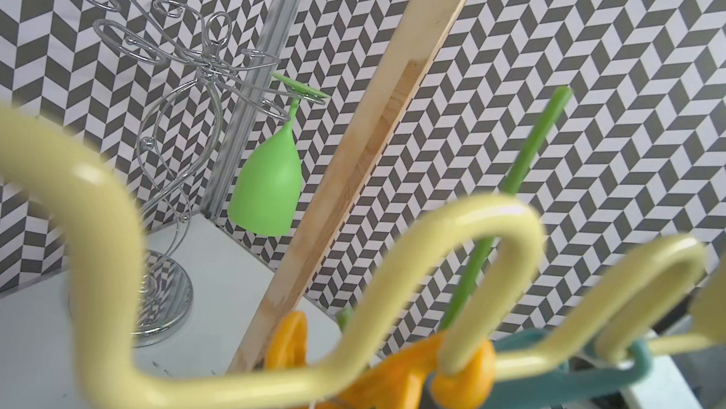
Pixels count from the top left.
How big is the sideways gap from the hand to the wavy bar seen at <88, 180>, and which way? (Unit: meters) Number only. Positive means left. 0.023
Looking through the gripper camera, what's the vertical distance between the gripper's aim line and the wavy bar seen at <88, 180>? (Unit: meters) Number only. Count down as positive. -0.071
The orange clothespin seen at <376, 395> left of the gripper? Reply YES or NO. NO.
